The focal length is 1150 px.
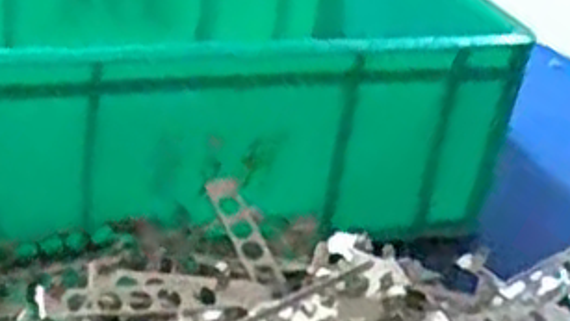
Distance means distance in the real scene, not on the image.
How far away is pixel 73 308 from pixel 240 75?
18.1cm

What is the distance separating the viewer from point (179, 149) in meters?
0.69

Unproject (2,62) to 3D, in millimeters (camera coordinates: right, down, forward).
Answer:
(-152, -53, 612)

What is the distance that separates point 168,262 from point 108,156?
8.3 cm

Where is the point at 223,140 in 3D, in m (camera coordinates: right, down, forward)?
(-0.037, -0.012, 0.698)

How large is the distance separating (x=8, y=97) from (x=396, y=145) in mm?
249

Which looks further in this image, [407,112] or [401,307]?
[407,112]

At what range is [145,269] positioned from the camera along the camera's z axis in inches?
24.02

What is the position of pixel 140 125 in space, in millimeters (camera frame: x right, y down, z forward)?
(-84, -21, 668)

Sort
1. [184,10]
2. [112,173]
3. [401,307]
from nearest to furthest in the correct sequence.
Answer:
1. [401,307]
2. [112,173]
3. [184,10]

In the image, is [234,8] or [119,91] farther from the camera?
[234,8]

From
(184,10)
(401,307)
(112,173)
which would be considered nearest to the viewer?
(401,307)

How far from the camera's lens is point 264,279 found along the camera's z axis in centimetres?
62.7

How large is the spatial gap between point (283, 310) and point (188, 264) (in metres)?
0.07

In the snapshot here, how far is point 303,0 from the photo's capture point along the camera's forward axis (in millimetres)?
973

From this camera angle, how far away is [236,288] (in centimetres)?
61.1

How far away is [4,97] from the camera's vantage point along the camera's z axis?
62.3 cm

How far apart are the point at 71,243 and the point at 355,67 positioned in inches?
7.85

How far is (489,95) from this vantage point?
73.8cm

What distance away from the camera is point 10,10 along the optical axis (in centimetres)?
89.9

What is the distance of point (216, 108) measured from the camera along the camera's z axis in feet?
2.25

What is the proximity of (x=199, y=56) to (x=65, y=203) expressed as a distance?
0.382ft
